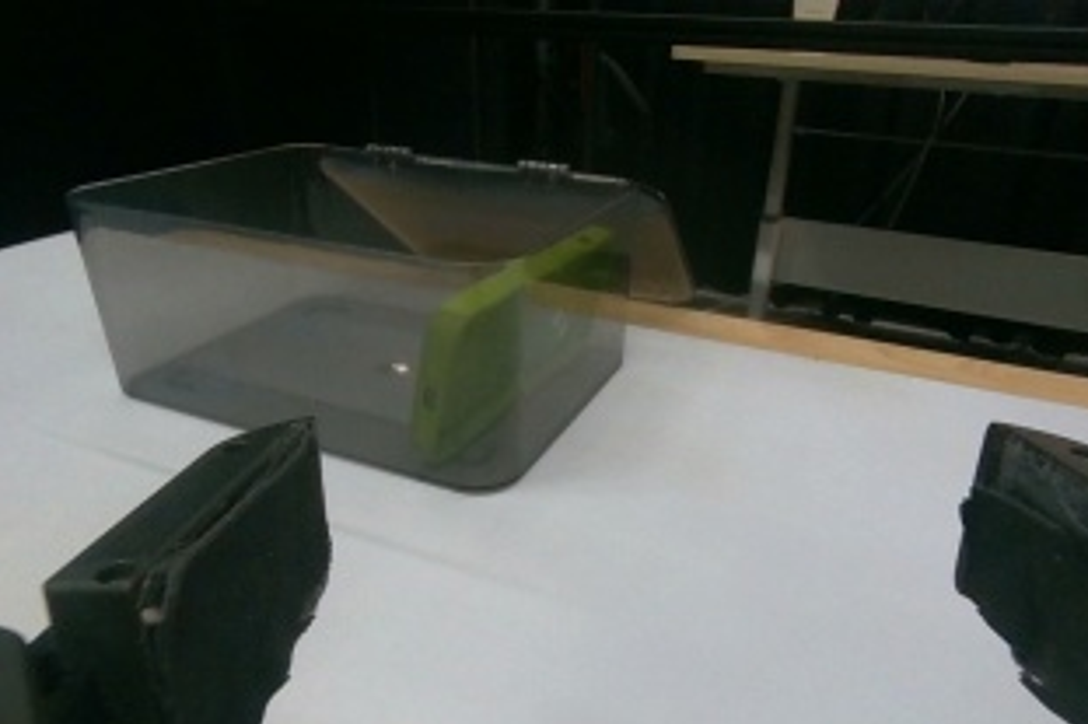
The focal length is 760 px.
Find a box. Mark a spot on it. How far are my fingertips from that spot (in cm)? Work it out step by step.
Where the fingertips would meet: at (625, 463), depth ~ 11.2 cm
Box: at (379, 288), depth ~ 28.5 cm
Forward = object depth - fingertip depth = 28.5 - 11.2 = 17.3 cm
Right of the fingertips ~ -7.9 cm
Down from the fingertips ~ -5.5 cm
Distance = sqrt(forward**2 + right**2 + down**2) = sqrt(17.3**2 + (-7.9)**2 + (-5.5)**2) = 19.8 cm
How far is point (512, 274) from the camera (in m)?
0.277
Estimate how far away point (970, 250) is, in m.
1.611
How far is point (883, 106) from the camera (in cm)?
168.3
